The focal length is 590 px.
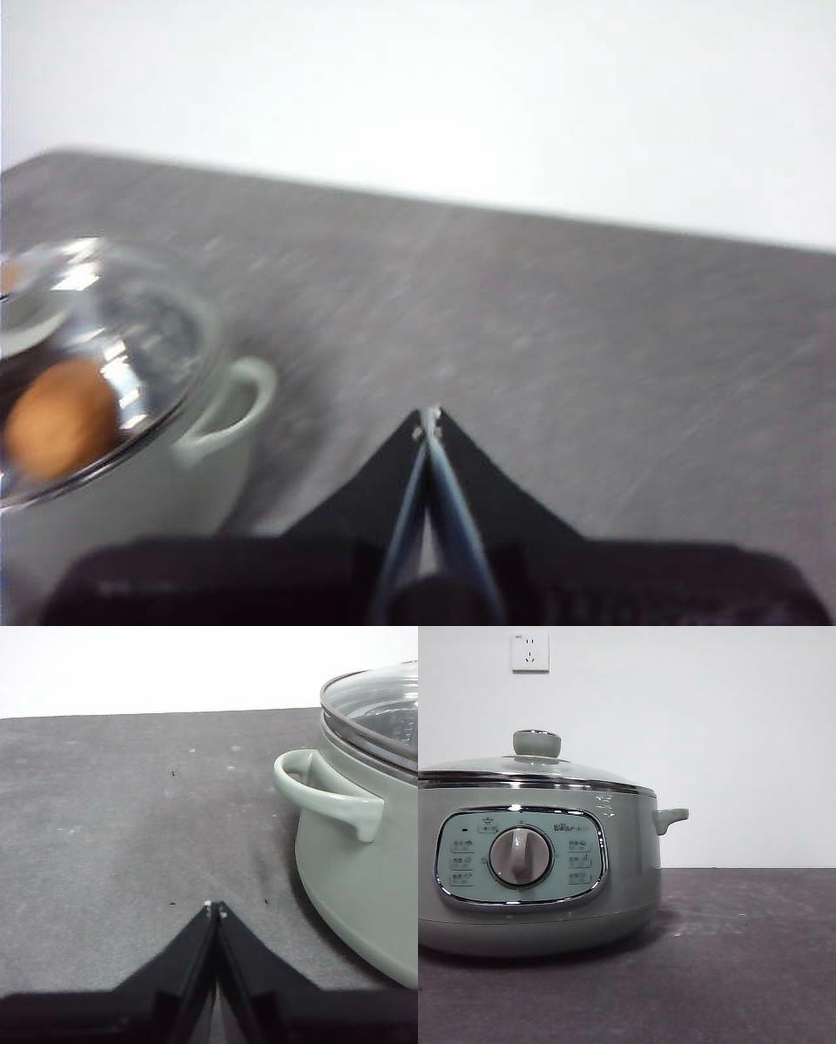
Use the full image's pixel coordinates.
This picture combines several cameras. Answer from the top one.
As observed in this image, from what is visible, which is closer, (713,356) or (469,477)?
(469,477)

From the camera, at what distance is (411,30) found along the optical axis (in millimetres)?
715

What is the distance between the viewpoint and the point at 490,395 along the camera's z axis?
1.751 ft

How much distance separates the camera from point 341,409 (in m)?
0.518

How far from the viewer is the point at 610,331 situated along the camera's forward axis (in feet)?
1.975

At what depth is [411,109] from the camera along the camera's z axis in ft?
2.542

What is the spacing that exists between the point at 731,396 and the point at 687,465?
0.324 feet

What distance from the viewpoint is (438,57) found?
0.725 metres

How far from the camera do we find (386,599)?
0.079 m

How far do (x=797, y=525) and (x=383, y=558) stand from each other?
46.2cm

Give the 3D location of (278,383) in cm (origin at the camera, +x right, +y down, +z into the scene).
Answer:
(-13.8, 6.6, 54.4)

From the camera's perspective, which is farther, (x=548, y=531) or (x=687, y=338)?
(x=687, y=338)

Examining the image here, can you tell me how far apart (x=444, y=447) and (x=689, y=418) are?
1.518ft

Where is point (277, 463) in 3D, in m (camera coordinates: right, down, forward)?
(-0.121, 0.122, 0.472)

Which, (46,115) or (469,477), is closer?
(469,477)

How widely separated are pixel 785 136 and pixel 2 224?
3.179ft

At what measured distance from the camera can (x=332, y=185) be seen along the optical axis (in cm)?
86.8
